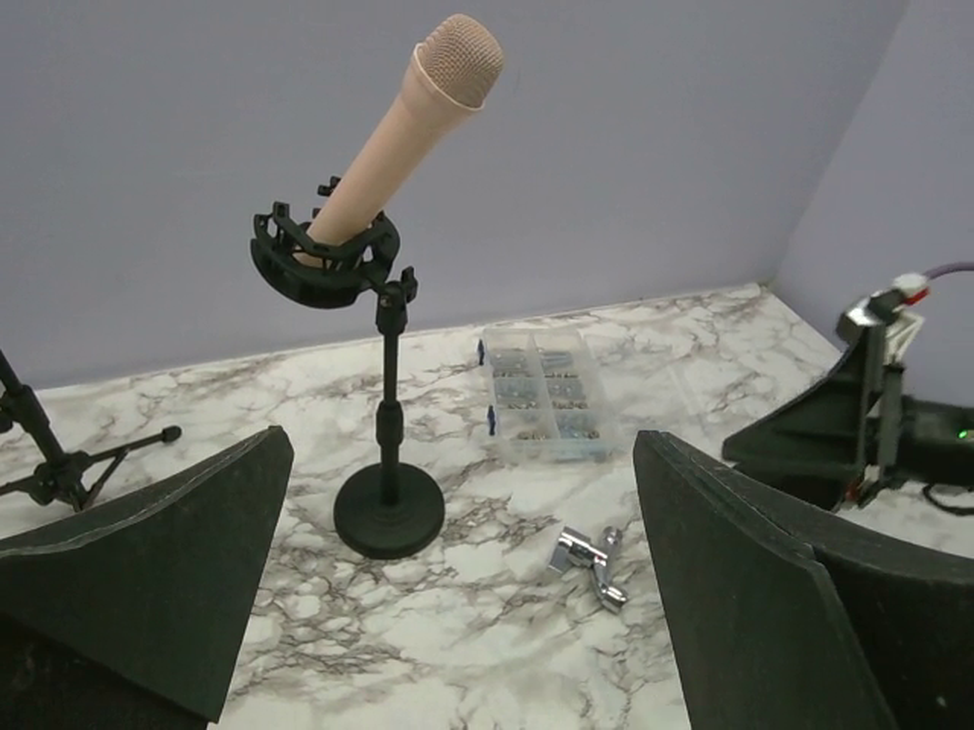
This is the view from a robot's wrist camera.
(1) Along the gripper's forward direction, how far do the fingertips have left to the microphone near (x=454, y=67) (centimetres)? No need to be exact.
Solution: About 25 cm
